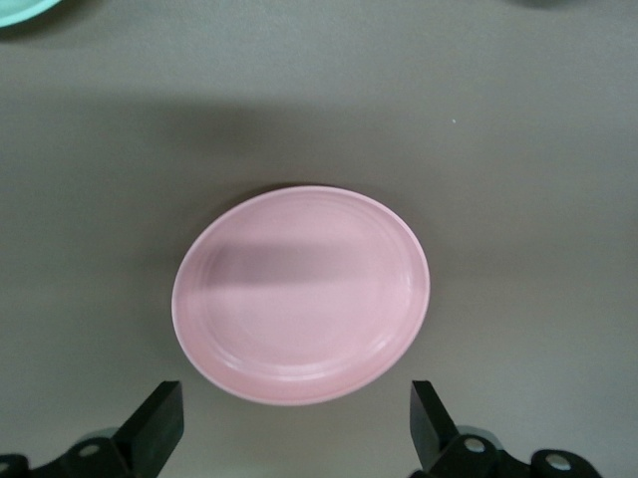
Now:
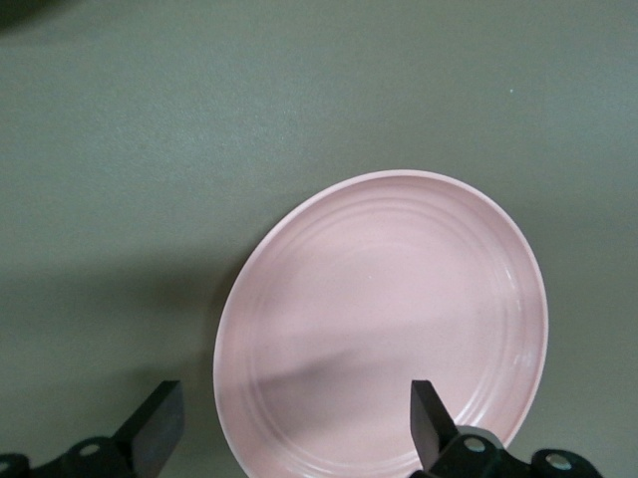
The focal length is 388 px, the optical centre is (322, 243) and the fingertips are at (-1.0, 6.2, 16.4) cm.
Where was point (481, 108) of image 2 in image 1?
[422, 133]
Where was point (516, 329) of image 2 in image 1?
[399, 317]
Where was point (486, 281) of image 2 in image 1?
[391, 278]
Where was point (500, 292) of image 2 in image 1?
[398, 288]
